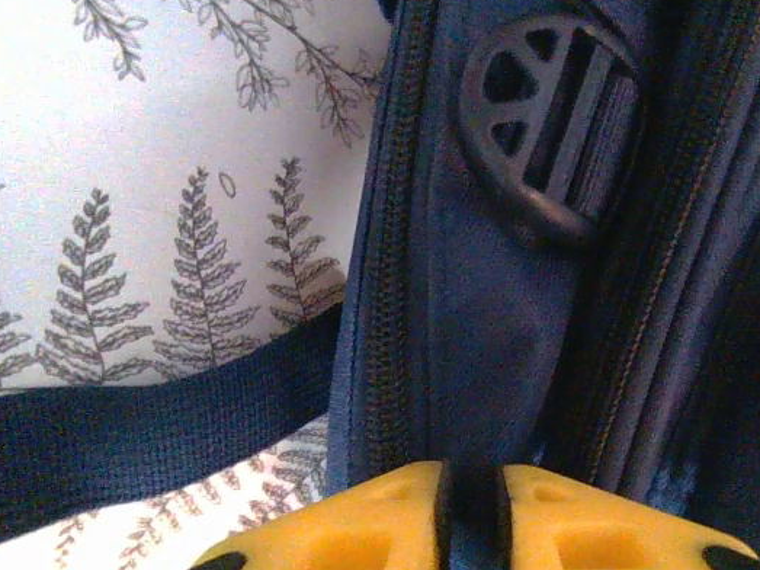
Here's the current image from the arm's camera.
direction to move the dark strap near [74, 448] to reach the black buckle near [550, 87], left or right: right
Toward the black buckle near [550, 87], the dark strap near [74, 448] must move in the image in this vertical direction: up.
